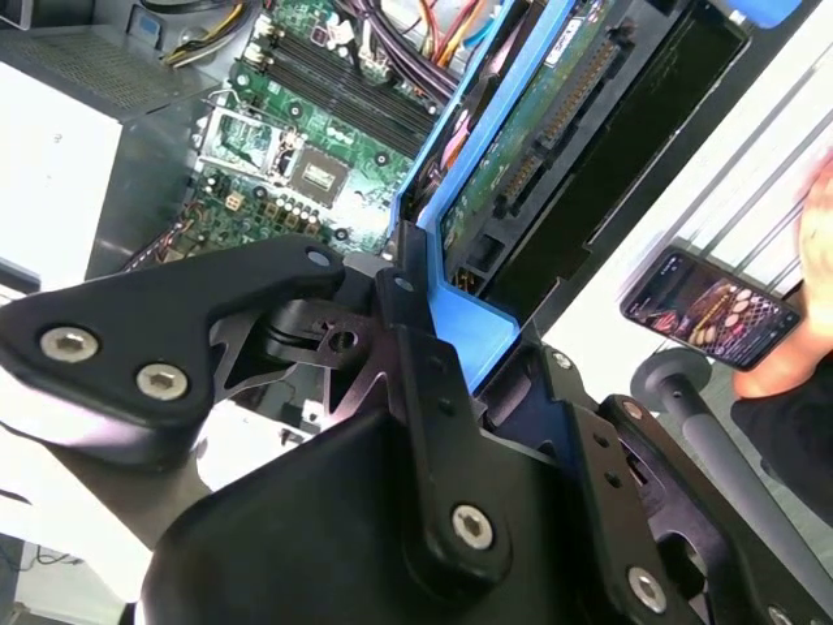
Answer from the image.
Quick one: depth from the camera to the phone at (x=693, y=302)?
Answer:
18.7 inches.
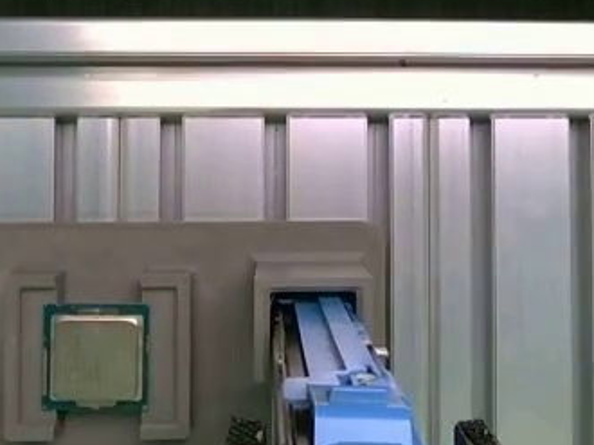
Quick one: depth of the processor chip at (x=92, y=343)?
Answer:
9.6 inches.
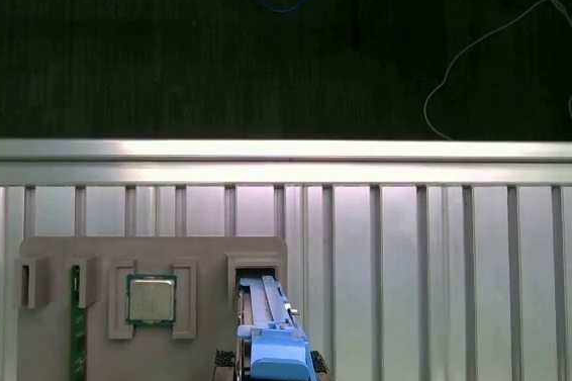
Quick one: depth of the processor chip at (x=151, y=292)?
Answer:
11.6 inches.
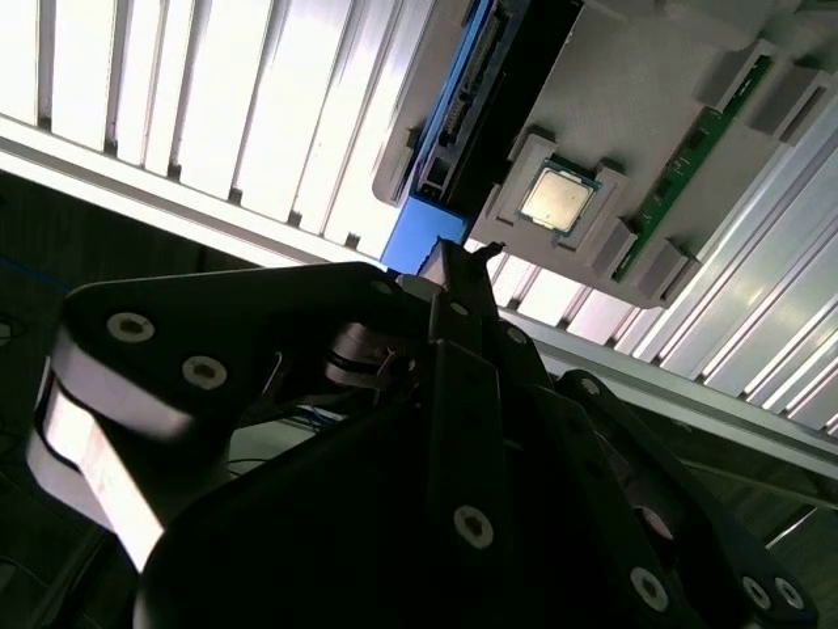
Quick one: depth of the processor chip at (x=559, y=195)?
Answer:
11.8 inches.
